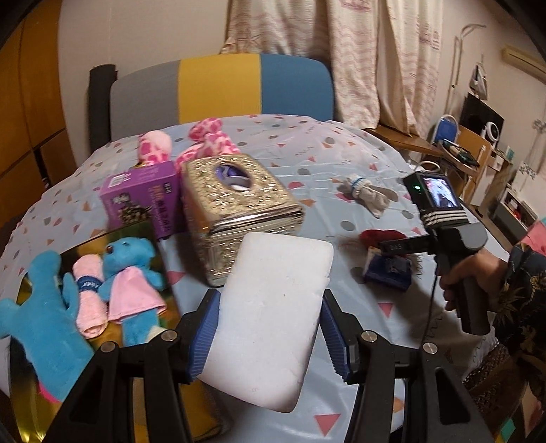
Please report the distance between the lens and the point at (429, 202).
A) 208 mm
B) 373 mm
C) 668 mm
A
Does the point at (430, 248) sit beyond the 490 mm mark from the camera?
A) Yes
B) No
B
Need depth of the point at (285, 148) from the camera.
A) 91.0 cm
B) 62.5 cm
B
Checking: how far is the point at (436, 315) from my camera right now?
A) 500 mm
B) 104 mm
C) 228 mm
C
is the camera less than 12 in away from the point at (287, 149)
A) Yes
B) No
B
